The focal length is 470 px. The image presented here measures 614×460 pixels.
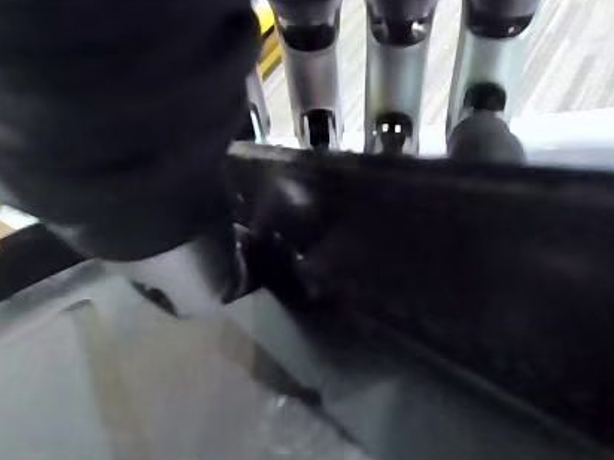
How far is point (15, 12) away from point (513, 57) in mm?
106

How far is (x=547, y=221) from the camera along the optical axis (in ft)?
0.253

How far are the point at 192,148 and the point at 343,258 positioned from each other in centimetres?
4.5

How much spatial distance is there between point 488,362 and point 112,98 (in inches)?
3.24

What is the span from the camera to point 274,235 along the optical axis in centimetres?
11.5

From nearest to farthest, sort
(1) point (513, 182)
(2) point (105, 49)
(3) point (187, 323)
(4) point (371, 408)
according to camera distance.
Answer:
(2) point (105, 49) < (1) point (513, 182) < (4) point (371, 408) < (3) point (187, 323)

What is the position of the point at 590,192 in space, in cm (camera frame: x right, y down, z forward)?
(4.4, -0.6, 7.2)

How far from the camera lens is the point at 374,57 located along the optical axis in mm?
127

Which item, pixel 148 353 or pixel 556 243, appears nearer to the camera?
pixel 556 243

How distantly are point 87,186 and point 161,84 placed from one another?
2.2 cm

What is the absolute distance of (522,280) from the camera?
0.084 metres

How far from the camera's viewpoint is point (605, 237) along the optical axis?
7.2 cm

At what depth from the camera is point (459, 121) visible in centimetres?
12.5

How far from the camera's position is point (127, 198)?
76 millimetres

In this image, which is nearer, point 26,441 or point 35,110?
point 35,110

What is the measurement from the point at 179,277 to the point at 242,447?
1.77 inches

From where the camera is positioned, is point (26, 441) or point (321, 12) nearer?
point (321, 12)

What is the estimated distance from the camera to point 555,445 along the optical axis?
0.283 ft

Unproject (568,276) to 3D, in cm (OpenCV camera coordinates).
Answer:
(4.4, 0.8, 7.9)

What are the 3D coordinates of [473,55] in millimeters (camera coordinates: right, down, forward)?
(42, -44, 116)

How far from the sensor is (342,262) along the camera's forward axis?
0.106m

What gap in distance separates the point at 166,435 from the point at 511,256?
9.4cm

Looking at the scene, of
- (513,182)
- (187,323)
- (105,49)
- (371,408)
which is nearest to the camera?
(105,49)
